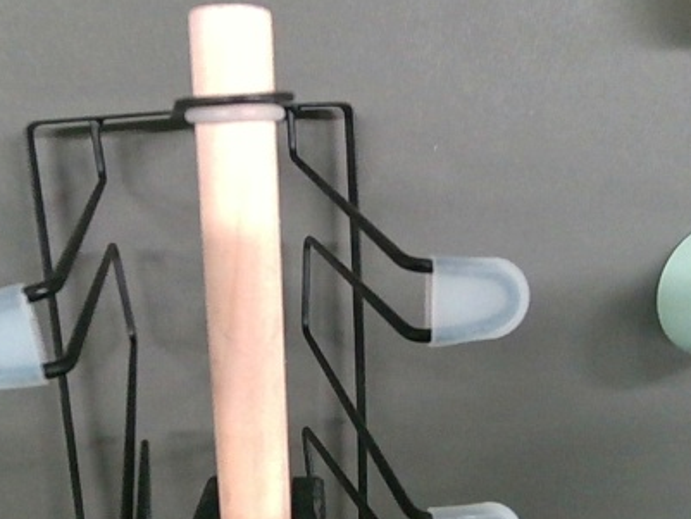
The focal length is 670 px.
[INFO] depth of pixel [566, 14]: 32 centimetres
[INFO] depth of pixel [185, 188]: 29 centimetres
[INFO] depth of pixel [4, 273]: 28 centimetres
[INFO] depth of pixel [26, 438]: 29 centimetres
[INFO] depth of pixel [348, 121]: 30 centimetres
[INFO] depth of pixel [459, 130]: 32 centimetres
